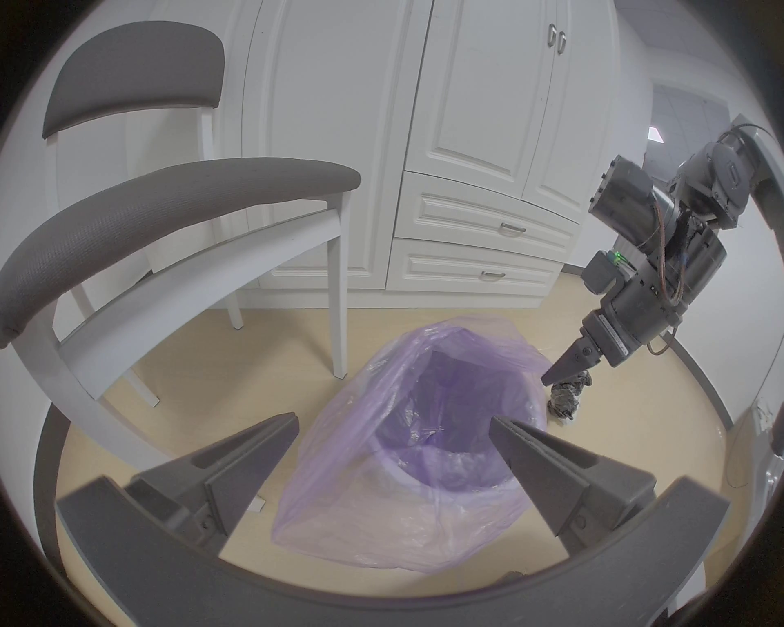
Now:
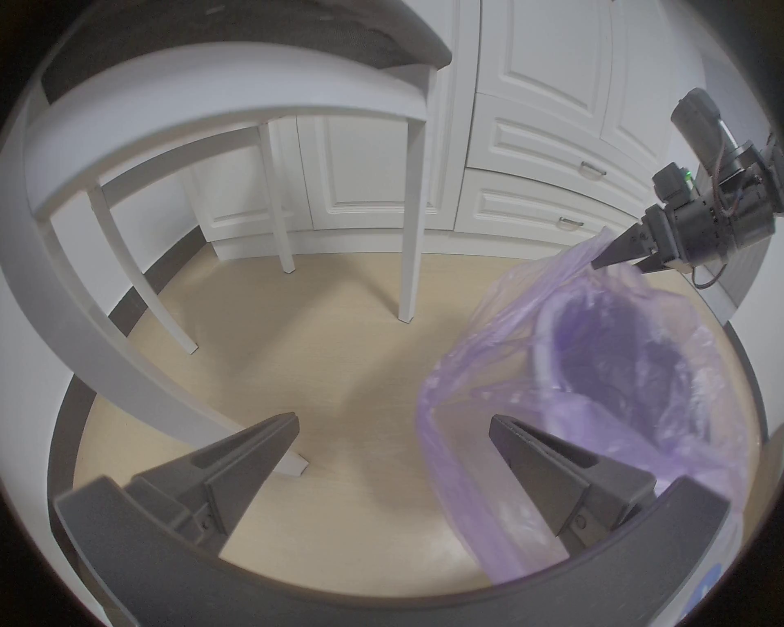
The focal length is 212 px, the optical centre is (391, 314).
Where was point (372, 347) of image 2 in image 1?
[311, 403]
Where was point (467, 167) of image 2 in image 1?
[394, 237]
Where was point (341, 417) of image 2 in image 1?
[287, 463]
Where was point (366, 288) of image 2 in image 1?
[307, 347]
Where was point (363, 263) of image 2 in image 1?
[305, 321]
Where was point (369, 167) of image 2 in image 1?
hidden
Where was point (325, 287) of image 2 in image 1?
[271, 345]
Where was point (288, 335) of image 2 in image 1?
[239, 392]
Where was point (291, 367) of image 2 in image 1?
[244, 422]
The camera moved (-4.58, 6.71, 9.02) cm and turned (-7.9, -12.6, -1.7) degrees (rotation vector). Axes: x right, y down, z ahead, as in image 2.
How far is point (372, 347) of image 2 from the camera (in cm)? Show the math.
In image 1: (311, 403)
Lens distortion: too large to triangulate
Estimated depth ≈ 39.4 cm
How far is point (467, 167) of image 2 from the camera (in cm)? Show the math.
In image 1: (394, 237)
Lens distortion: too large to triangulate
Estimated depth ≈ 43.9 cm
